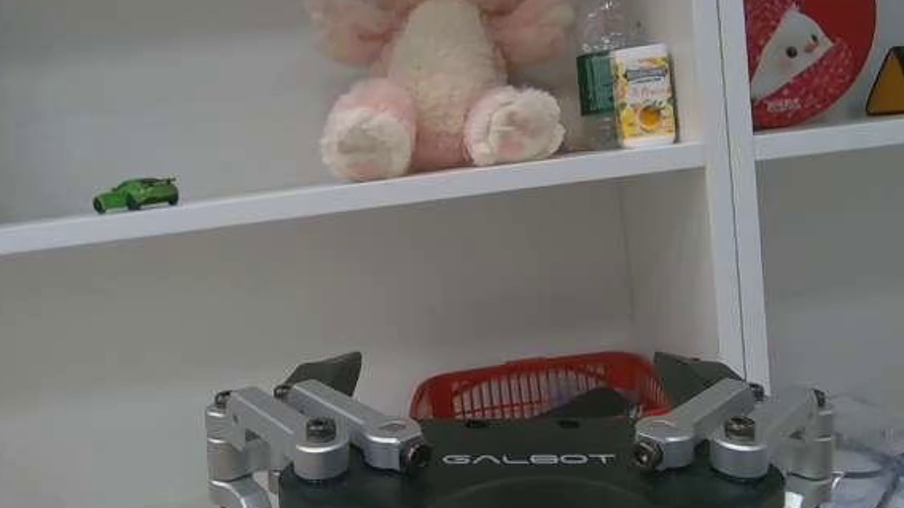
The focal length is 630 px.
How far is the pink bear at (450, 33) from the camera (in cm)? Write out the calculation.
True size ≈ 22.6 cm
Edges: (323, 45), (572, 23)
Size in pixels = √((572 - 323)² + (45 - 23)²) = 250 px
Depth = focal length · true size / size in pixels = 630 · 22.6 / 250 = 57.0 cm
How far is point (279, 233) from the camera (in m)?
0.689
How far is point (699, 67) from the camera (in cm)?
45.5
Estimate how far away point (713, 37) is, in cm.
45.3
